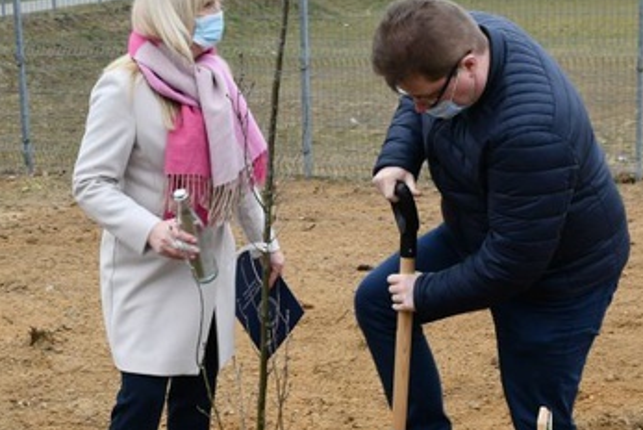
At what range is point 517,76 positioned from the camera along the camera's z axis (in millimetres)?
3599

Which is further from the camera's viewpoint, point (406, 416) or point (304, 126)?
point (304, 126)

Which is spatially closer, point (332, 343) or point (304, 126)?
point (332, 343)

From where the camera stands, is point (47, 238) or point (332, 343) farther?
point (47, 238)

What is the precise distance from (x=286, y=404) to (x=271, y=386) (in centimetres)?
18

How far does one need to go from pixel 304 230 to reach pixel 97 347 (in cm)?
311

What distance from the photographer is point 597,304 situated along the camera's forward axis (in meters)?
3.88

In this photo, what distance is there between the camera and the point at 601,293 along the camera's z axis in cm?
389

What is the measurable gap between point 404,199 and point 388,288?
34cm

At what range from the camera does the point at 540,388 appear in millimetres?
3850

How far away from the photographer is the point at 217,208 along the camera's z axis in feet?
13.8

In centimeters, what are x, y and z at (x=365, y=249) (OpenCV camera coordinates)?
(28, 22, 901)

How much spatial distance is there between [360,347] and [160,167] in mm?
2780

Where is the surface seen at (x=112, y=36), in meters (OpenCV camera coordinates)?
(-3.51, -2.99, 23.86)

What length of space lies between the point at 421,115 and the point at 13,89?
1584cm

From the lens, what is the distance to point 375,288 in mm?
4341

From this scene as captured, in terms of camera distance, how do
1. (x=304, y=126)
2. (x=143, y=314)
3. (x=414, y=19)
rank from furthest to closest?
(x=304, y=126), (x=143, y=314), (x=414, y=19)

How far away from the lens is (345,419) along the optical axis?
19.0 feet

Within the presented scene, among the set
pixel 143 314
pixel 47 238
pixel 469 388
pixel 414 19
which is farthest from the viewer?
pixel 47 238

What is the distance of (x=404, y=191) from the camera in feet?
13.4

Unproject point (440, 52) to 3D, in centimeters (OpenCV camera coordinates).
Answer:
(29, -39, 348)

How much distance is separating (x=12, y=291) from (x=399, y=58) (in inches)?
193

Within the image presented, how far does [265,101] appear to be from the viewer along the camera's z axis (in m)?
15.3
